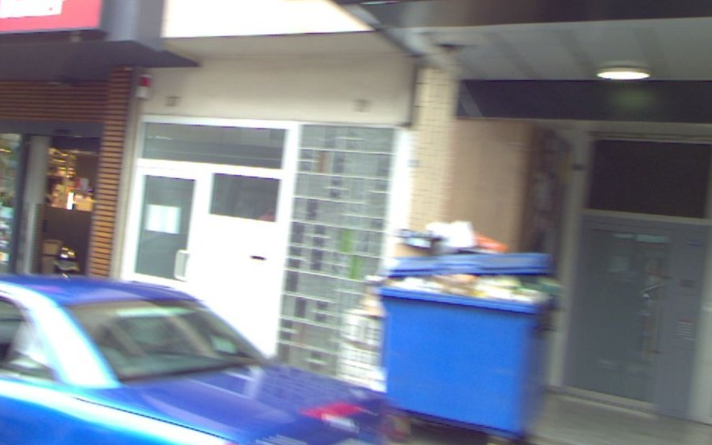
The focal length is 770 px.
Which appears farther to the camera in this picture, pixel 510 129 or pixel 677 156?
pixel 677 156

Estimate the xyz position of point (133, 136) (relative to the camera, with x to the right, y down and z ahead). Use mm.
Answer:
(-2692, -994, 9129)

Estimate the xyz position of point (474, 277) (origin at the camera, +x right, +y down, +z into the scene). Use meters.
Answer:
(0.86, 0.40, 5.90)

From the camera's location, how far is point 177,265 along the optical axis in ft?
33.0

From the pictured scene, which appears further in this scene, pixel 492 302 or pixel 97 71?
pixel 97 71

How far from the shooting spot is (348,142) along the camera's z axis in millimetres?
8098

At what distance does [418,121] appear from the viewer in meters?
7.50

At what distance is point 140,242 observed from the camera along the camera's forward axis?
9241mm

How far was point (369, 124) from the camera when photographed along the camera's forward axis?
7.95m

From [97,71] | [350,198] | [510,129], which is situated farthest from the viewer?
[97,71]

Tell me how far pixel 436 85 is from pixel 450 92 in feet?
0.56

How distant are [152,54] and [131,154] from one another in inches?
51.2

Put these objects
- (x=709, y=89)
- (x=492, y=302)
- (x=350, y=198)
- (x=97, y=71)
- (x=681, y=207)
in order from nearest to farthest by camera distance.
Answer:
(x=492, y=302), (x=709, y=89), (x=350, y=198), (x=681, y=207), (x=97, y=71)

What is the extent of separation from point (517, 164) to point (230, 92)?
138 inches

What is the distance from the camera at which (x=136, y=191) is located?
9196 millimetres

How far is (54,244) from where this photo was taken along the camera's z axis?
1240cm

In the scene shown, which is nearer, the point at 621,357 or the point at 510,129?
the point at 510,129

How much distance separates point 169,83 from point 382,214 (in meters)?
3.14

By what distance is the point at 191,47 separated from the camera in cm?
841

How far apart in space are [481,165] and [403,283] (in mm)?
1407

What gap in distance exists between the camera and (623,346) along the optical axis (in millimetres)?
9157

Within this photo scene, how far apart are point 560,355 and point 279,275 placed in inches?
139

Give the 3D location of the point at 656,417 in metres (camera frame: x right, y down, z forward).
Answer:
(3.25, 2.06, 8.87)
